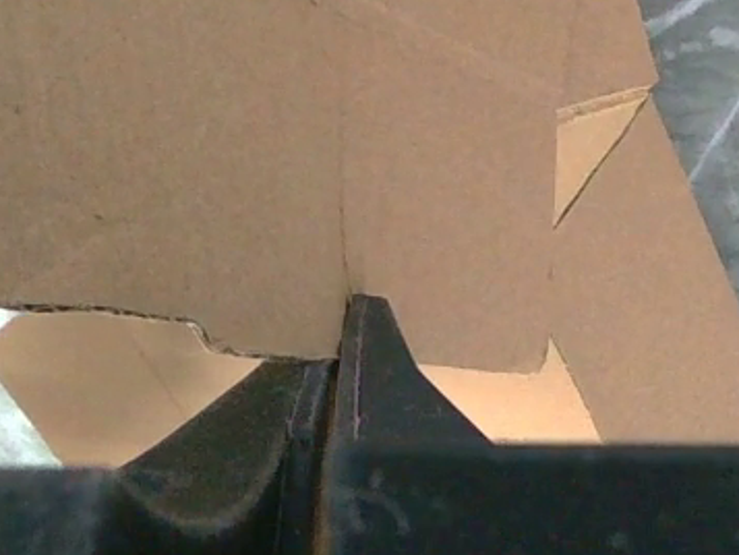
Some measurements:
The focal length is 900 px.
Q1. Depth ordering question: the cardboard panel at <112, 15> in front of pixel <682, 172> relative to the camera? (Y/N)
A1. Y.

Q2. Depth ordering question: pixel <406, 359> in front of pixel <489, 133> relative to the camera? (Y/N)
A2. Y.

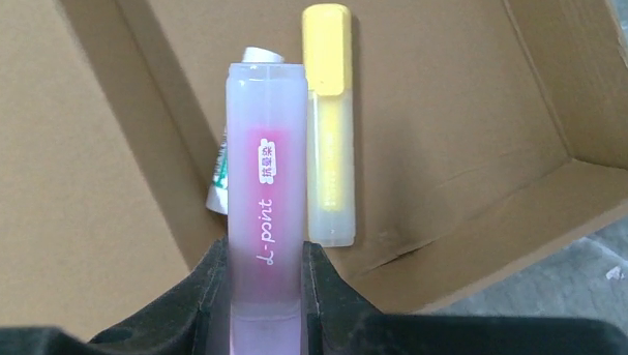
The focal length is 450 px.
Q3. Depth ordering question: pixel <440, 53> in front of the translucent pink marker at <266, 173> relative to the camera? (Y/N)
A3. N.

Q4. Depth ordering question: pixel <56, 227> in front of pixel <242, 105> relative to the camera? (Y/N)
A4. N.

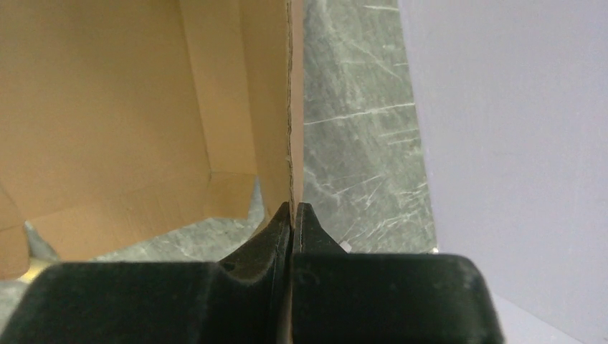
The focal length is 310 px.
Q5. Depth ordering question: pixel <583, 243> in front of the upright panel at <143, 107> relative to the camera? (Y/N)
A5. N.

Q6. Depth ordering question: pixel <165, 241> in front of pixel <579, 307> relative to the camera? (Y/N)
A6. Y.

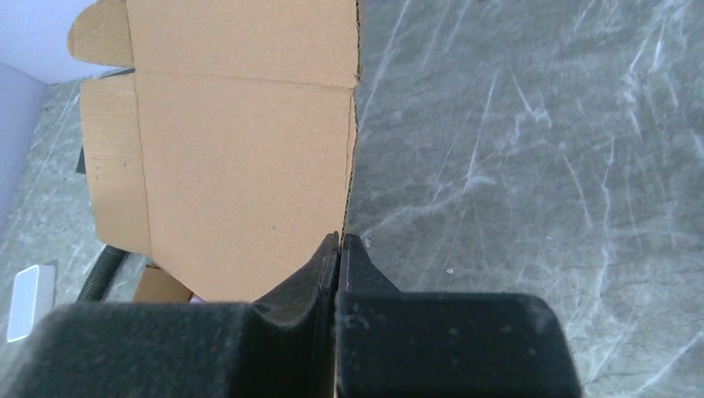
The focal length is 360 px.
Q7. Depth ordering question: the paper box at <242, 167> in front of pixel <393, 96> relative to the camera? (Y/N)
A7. Y.

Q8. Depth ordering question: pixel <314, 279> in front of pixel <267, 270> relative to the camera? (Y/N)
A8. Y.

